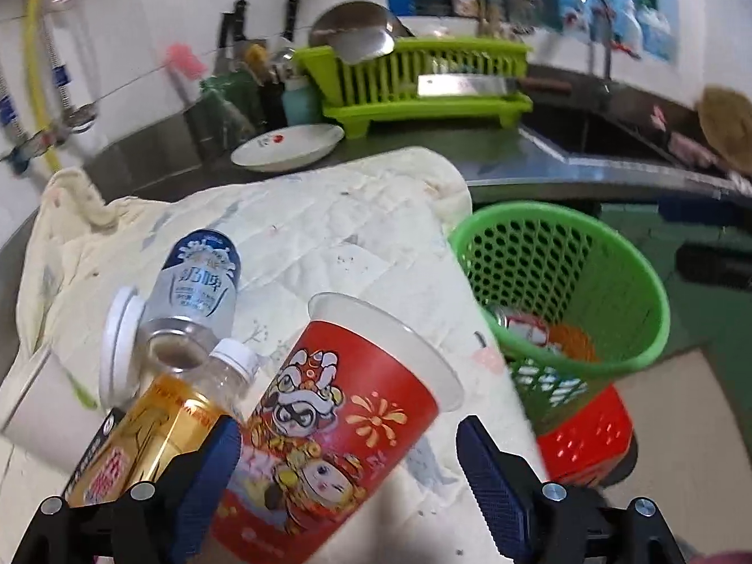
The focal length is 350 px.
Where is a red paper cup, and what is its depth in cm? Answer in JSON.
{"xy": [360, 386], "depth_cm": 13.0}
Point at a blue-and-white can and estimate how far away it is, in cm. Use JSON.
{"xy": [190, 307], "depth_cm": 20.1}
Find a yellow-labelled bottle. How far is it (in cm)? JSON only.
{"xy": [174, 414], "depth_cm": 14.7}
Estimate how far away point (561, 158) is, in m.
0.433
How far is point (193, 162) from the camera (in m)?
0.583
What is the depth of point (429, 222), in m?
0.320
